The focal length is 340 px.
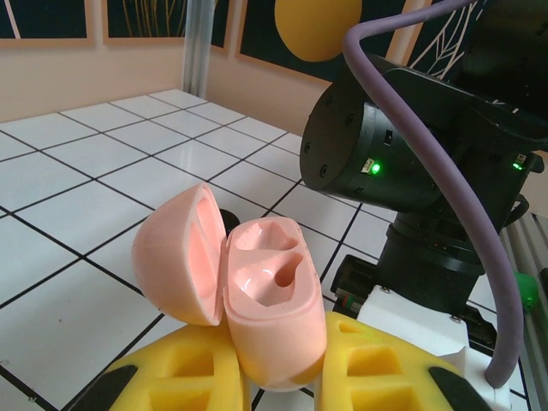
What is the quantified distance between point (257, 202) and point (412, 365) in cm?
39.6

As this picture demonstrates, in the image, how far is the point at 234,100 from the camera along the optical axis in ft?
2.647

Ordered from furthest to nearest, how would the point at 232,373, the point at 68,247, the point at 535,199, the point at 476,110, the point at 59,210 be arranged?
the point at 535,199, the point at 59,210, the point at 68,247, the point at 476,110, the point at 232,373

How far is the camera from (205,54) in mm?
780

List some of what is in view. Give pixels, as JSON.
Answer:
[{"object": "pink charging case", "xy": [271, 300]}]

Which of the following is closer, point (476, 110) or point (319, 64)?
point (476, 110)

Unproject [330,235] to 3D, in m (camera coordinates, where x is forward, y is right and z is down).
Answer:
(0.430, 0.073, 0.035)

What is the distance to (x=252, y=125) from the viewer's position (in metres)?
0.696

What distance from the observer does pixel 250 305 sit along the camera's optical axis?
6.6 centimetres

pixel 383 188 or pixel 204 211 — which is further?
pixel 383 188

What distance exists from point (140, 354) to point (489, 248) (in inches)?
3.85

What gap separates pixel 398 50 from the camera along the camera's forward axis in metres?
0.626

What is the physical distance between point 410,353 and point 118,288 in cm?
28.0

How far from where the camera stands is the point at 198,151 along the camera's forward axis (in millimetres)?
545

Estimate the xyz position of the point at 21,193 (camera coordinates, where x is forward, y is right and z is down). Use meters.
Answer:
(0.367, -0.275, -0.016)

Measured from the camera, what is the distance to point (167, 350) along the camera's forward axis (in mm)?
69

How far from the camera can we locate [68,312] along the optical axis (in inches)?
10.34

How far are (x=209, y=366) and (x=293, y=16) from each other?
0.741 metres
